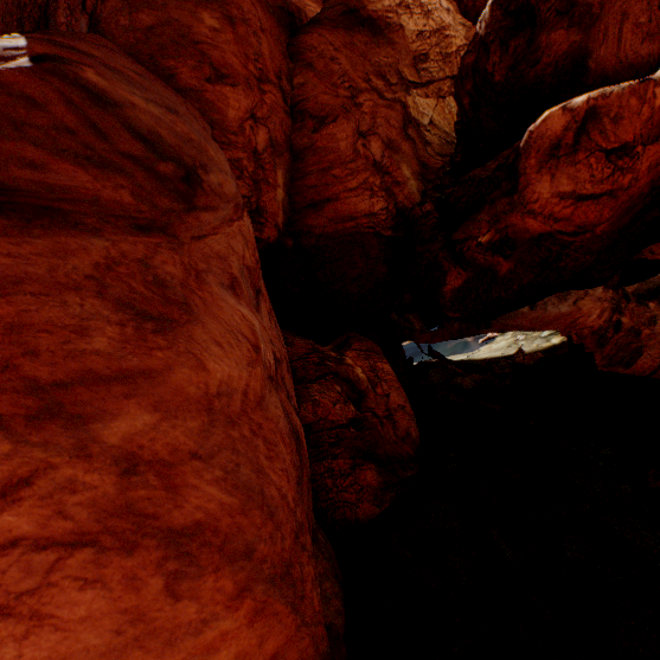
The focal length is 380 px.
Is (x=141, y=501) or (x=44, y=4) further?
(x=44, y=4)

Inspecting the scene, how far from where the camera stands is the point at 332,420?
1417 centimetres

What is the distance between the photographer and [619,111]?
31.4 ft

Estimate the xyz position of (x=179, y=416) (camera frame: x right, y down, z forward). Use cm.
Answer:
(-278, 161, 701)

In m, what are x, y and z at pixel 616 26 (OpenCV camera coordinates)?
(7.46, -7.86, 10.02)

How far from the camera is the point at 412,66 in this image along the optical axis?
18.8 metres

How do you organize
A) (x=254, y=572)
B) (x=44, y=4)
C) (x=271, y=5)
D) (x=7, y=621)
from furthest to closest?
1. (x=44, y=4)
2. (x=271, y=5)
3. (x=254, y=572)
4. (x=7, y=621)

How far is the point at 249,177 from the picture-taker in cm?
1546

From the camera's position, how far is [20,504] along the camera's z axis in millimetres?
5398

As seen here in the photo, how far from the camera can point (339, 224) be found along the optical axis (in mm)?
17356

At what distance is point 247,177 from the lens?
1538 centimetres

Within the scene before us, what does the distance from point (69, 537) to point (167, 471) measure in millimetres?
1550

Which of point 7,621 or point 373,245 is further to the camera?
point 373,245

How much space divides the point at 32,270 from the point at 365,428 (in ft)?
35.7

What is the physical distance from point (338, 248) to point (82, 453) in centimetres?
1385

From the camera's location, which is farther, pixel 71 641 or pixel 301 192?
pixel 301 192

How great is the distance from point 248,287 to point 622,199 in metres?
11.1

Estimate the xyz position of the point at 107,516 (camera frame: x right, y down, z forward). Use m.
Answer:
(-3.46, 2.90, 5.85)

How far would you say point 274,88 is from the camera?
51.9ft

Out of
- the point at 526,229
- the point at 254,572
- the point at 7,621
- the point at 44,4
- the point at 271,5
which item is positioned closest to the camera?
the point at 7,621

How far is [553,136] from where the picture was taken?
10292 millimetres

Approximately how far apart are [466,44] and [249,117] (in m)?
13.5

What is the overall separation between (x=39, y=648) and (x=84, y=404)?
3.31 meters
